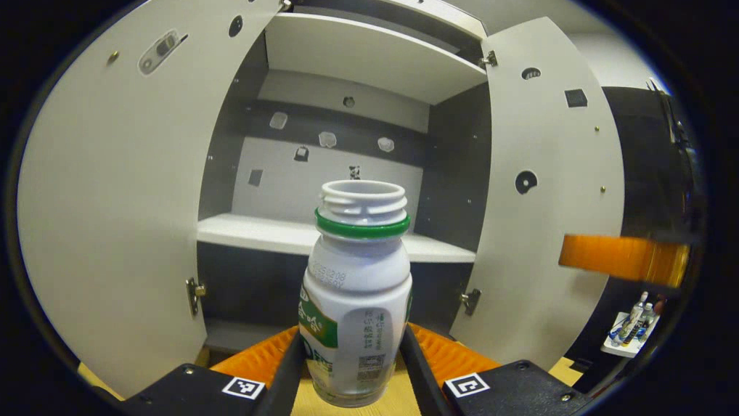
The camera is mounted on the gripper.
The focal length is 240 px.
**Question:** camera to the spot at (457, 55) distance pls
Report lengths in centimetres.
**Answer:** 49.0

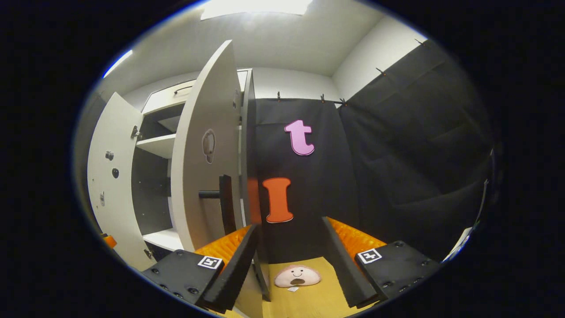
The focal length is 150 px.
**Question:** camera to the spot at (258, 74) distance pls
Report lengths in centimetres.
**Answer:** 161.7

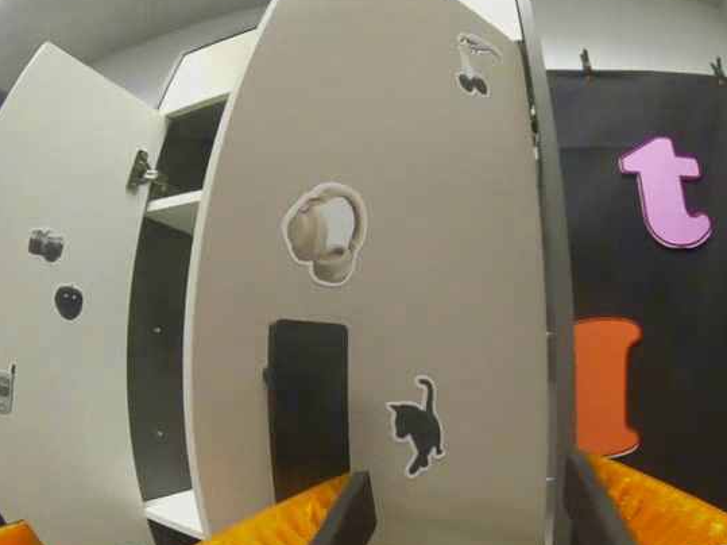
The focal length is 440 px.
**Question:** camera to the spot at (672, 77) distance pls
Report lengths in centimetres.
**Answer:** 78.3

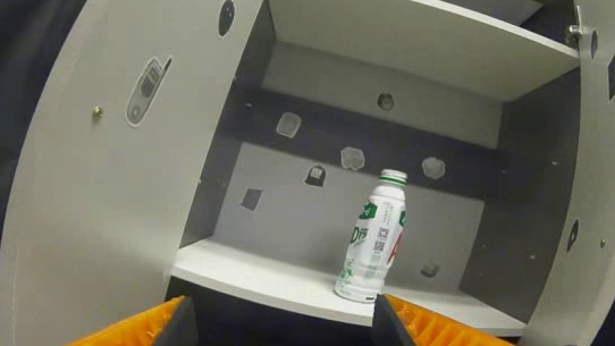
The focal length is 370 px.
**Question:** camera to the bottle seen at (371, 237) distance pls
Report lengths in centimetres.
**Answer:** 45.0

